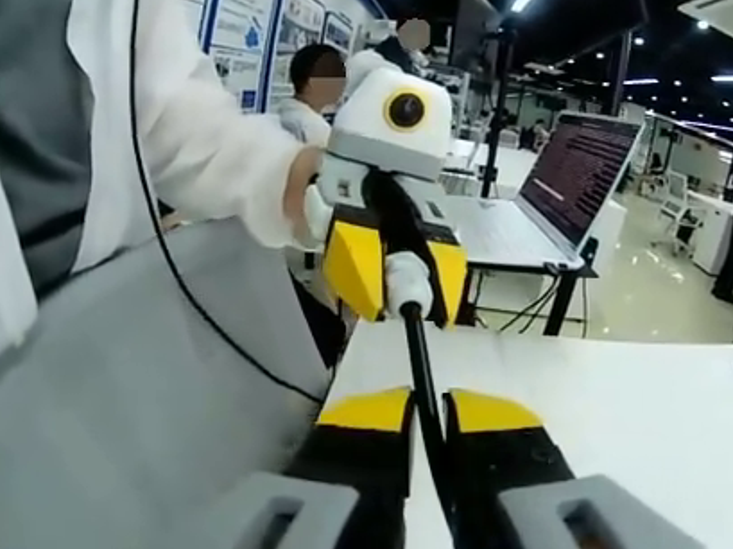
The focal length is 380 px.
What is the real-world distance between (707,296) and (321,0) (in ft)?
14.78

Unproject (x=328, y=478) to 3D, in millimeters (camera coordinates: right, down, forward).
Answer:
(-9, 41, 69)

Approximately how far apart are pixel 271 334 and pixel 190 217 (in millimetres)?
150

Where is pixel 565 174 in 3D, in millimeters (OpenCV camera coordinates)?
(370, -182, 619)

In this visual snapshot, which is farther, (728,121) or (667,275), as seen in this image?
(728,121)

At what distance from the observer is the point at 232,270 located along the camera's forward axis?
366 millimetres

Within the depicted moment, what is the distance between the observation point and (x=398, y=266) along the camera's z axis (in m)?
0.16

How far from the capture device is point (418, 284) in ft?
0.50

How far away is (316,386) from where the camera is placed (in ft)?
1.53

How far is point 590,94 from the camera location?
3.76 metres

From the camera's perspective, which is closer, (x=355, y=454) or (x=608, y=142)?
(x=355, y=454)

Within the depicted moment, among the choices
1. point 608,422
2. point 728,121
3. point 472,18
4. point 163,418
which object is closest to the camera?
point 163,418

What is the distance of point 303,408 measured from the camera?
43.7cm

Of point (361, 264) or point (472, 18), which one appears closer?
point (361, 264)

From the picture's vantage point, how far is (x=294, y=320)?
0.45 meters

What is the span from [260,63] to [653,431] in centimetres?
278.4

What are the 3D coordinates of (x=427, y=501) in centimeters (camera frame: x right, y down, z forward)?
(5.0, 23.1, 32.9)

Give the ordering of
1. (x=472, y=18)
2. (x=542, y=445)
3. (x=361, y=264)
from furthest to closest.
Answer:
(x=472, y=18), (x=361, y=264), (x=542, y=445)

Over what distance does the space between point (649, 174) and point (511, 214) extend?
5560 mm

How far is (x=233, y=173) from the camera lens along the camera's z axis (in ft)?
1.05

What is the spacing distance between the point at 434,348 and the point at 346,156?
16.26 inches

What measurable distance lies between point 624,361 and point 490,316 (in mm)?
1557

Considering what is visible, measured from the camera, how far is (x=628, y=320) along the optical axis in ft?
6.94
